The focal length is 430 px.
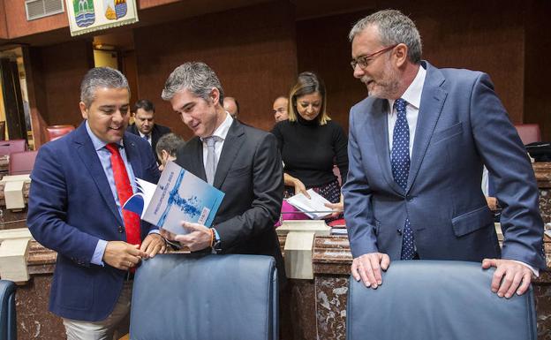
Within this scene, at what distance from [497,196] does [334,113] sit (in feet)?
19.4

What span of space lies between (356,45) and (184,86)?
0.53 meters

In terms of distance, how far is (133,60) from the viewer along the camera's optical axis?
9648 millimetres

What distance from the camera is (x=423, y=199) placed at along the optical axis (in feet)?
3.72

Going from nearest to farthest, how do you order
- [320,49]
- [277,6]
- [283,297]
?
1. [283,297]
2. [277,6]
3. [320,49]

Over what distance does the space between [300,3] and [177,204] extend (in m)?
5.18

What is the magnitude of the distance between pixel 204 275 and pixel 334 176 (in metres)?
1.52

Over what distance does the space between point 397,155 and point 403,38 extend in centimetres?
31

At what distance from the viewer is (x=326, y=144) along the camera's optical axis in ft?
8.27

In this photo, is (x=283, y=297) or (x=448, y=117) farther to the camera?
(x=283, y=297)

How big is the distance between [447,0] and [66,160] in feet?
14.0

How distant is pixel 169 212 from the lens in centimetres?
115

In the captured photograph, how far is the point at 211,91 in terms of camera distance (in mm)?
1335

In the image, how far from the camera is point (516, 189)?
1048mm

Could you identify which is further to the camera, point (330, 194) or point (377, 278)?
point (330, 194)

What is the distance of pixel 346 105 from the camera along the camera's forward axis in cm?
688

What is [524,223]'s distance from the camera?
3.37ft

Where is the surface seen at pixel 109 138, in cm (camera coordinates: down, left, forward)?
(-10, 54, 141)

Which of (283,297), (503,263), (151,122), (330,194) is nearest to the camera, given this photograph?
(503,263)

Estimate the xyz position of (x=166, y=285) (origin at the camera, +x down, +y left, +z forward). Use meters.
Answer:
(0.34, 0.32, 1.25)

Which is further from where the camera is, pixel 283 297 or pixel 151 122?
pixel 151 122

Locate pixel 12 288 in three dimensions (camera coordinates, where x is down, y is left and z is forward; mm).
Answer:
(322, 715, 1170)

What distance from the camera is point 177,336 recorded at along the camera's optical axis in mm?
1207
